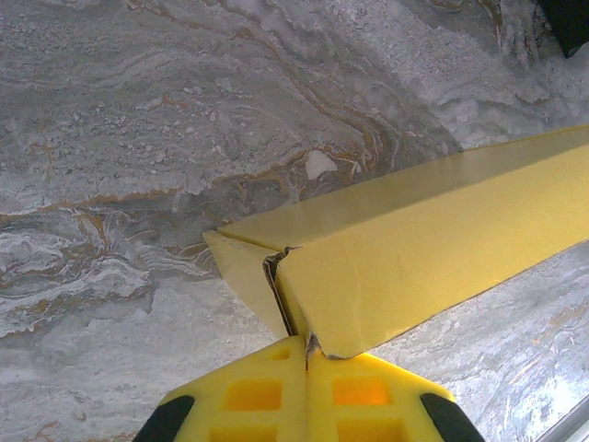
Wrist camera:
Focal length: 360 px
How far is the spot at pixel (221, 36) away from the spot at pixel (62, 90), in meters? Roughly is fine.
About 0.09 meters.
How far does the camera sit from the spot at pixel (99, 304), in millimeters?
Somewhere near 193 millimeters.
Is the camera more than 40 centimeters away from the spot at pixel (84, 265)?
Nope.
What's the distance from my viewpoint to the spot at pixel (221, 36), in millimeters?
The depth is 213 millimeters.
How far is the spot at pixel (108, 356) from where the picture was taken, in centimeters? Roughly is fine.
It's about 19 centimeters away.
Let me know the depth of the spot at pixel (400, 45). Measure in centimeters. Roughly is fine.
26 centimeters from the camera.
